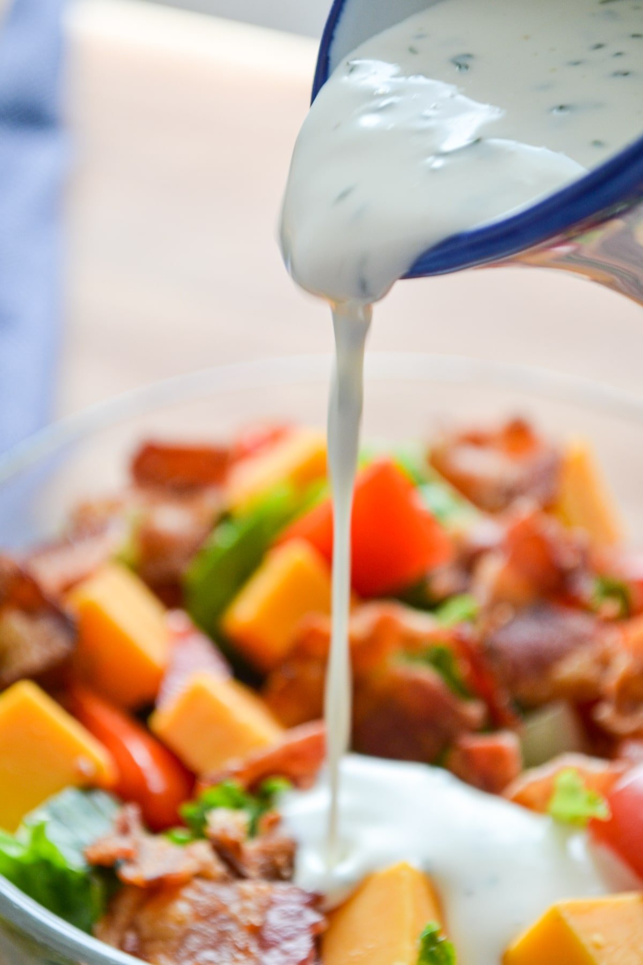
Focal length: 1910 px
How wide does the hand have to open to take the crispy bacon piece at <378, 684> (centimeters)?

2.5 centimetres.

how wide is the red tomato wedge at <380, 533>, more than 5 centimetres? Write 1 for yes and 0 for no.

0

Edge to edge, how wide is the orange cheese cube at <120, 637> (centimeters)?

1.6 centimetres.

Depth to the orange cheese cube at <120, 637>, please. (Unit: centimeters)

32.9 centimetres.

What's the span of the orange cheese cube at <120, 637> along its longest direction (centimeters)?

2.5 centimetres.

